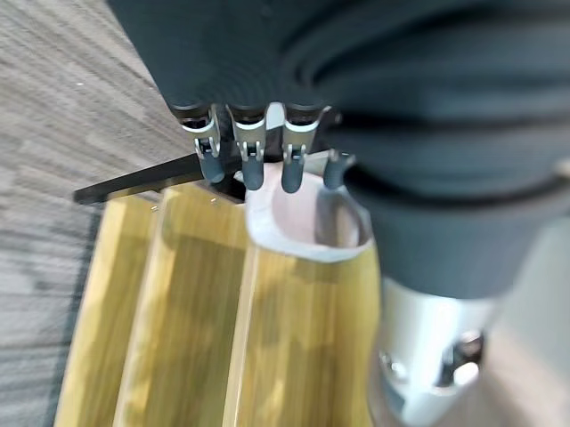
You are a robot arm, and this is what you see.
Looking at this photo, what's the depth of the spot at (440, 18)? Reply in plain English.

The distance between the lens and the spot at (440, 18) is 37 mm.

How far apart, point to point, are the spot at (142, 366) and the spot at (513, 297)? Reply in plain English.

The 3D distance between the spot at (142, 366) and the spot at (513, 297) comes to 437 mm.

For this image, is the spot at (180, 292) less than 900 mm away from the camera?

Yes

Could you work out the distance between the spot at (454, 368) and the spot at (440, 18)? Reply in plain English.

The segment joining the spot at (454, 368) and the spot at (440, 18) has a length of 131 mm.

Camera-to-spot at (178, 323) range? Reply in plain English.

From the lens, the spot at (178, 323) is about 374 mm away.

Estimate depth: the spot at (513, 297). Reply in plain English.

From the viewpoint of this photo, the spot at (513, 297) is 306 mm away.

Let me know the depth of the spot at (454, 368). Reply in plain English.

The distance from the camera to the spot at (454, 368) is 119 mm.

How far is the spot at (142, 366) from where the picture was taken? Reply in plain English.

From the viewpoint of this photo, the spot at (142, 366) is 336 mm away.

